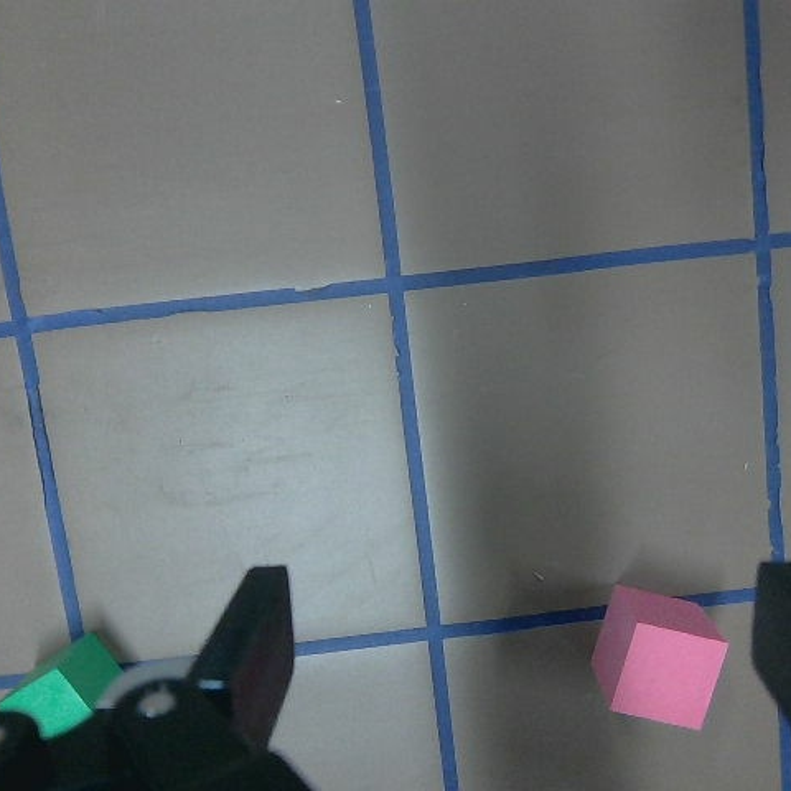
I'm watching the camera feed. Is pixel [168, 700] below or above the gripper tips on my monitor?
below

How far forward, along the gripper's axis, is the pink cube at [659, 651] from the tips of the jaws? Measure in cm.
about 28.5 cm

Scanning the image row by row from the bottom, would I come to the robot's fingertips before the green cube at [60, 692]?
no

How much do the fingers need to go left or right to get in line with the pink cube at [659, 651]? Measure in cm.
right 10.1 cm

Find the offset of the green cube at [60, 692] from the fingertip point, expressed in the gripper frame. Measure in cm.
left 26.8 cm, down 20.7 cm, forward 27.1 cm

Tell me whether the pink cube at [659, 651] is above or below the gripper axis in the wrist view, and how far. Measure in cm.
down 18.2 cm

